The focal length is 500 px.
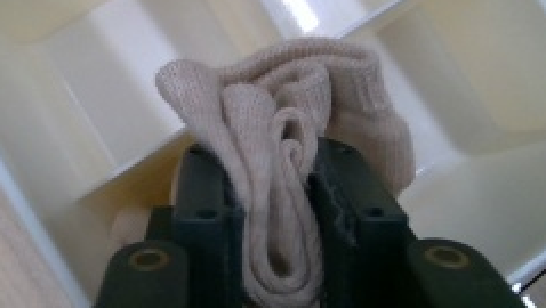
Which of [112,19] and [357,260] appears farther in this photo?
[112,19]

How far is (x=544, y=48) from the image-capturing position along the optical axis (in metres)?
0.14

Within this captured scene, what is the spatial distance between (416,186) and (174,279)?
0.13 metres

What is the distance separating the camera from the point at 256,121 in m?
0.09

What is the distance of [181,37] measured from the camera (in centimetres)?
16.6

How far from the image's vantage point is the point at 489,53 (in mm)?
163

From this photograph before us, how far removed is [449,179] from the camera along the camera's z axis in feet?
0.58

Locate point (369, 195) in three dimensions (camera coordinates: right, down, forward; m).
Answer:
(0.015, 0.006, 0.081)

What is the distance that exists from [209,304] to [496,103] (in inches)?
5.32

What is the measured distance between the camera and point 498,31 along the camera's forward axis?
0.507ft

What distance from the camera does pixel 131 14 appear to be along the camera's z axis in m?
0.16

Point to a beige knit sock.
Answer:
(289, 131)

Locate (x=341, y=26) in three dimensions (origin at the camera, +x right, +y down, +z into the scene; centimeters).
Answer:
(2.3, -4.4, 17.4)

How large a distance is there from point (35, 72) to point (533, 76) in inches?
6.14

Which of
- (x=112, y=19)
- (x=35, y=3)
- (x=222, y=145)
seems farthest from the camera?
(x=112, y=19)

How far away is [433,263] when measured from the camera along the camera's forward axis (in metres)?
0.07

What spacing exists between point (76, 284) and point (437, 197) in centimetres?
13.3

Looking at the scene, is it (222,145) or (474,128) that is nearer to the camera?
(222,145)
